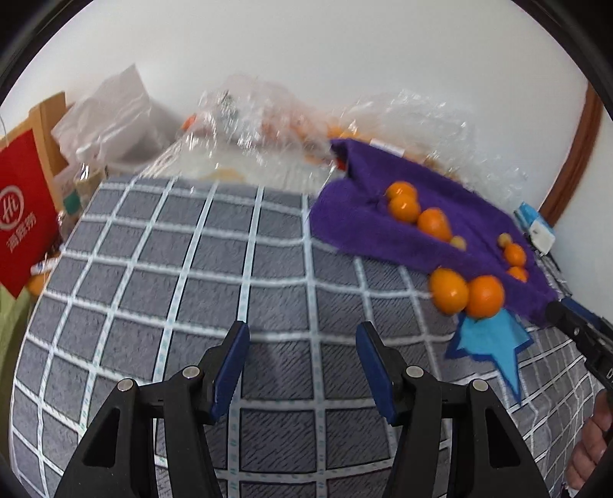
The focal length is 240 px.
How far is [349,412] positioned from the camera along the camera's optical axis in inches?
4.10

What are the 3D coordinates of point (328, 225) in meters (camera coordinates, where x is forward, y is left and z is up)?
(0.179, -0.019, 0.030)

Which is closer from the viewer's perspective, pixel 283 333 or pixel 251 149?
pixel 283 333

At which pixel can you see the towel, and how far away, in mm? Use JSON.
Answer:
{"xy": [402, 239], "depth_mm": 168}

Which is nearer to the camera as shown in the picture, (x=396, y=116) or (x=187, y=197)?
(x=187, y=197)

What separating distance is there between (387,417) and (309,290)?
98 millimetres

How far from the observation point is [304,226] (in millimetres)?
191

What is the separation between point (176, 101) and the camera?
35.1 cm

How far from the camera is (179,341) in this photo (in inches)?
4.43

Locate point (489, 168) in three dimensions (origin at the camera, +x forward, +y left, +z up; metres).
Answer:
(0.341, -0.385, 0.199)

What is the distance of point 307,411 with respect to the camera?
0.10m

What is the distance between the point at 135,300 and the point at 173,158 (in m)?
0.21

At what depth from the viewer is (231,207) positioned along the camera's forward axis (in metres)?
0.18

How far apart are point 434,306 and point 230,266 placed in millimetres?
158

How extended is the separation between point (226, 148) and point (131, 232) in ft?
0.45

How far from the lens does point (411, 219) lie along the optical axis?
20.6 centimetres

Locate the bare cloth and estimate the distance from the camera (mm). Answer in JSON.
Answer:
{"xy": [192, 268], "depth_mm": 145}

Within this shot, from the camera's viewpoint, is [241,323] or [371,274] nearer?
[241,323]

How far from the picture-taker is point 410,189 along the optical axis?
23.3cm
